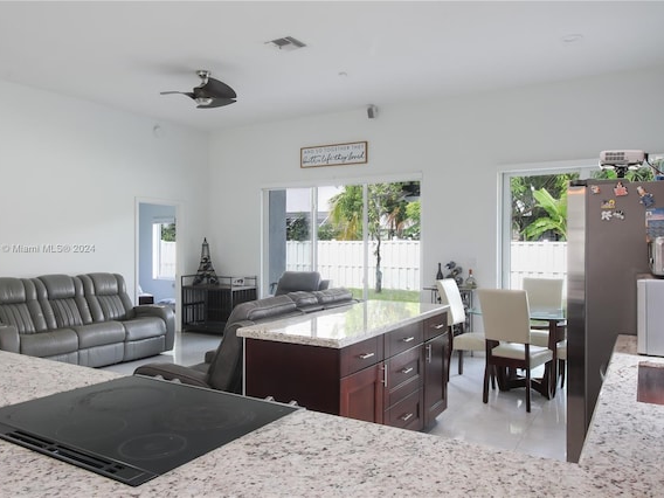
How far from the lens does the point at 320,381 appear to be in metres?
2.59

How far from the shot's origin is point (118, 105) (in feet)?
22.5

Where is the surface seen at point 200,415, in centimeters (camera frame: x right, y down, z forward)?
(-32, 41, 125)

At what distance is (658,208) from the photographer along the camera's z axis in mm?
2688

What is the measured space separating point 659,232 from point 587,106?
142 inches

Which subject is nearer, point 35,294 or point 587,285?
point 587,285

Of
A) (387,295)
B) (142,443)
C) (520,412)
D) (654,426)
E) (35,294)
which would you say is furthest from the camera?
(387,295)

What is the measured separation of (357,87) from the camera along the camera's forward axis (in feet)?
20.0

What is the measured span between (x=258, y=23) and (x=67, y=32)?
1709 mm

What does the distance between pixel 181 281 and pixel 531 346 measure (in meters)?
5.44

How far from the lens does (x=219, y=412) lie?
4.21 feet

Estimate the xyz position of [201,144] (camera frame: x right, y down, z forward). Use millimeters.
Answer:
(-2166, -1737, 8471)

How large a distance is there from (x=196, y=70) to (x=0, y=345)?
3.31 meters

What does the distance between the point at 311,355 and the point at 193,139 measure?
650cm

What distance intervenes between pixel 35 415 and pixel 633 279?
2.77m

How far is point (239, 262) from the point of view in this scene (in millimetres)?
8285

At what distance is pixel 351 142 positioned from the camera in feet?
23.8

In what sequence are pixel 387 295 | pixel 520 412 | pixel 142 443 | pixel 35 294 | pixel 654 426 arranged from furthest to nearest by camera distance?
pixel 387 295 → pixel 35 294 → pixel 520 412 → pixel 654 426 → pixel 142 443

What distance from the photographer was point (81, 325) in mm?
5642

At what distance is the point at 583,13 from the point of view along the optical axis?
412 centimetres

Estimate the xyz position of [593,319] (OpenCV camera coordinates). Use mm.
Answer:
(1415, 383, 2818)

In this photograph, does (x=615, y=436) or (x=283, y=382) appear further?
(x=283, y=382)

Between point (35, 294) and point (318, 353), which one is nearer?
point (318, 353)
